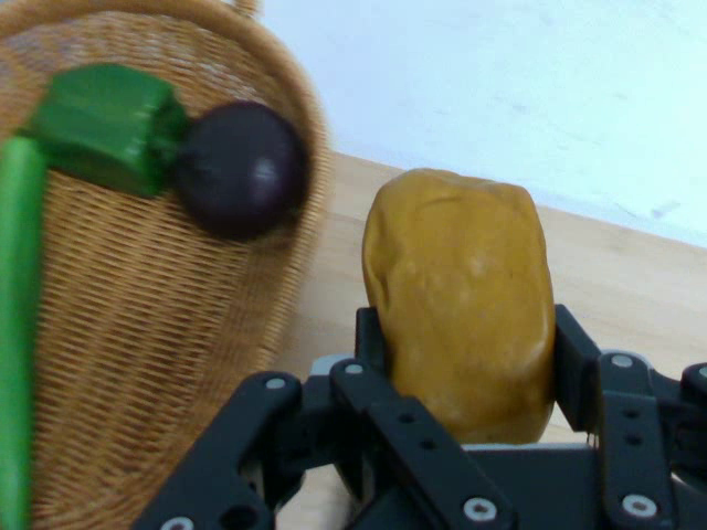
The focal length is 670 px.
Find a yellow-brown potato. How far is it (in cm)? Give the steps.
Location: (457, 315)
Edges: (371, 306), (554, 306)
Apparent size = 554 − 371 = 183 px
Actual size ≈ 4.7 cm
Depth = focal length × actual size ÷ apparent size = 670 × 4.7 ÷ 183 = 17.2 cm
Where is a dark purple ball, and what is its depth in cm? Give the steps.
Location: (242, 168)
Edges: (183, 207), (297, 133)
Apparent size = √((297 − 183)² + (207 − 133)²) = 136 px
Actual size ≈ 7.9 cm
Depth = focal length × actual size ÷ apparent size = 670 × 7.9 ÷ 136 = 38.9 cm
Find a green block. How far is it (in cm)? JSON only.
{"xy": [105, 127], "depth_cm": 38.6}
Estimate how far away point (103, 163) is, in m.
0.397
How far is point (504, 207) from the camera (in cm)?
18.4
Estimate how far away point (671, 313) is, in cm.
43.1
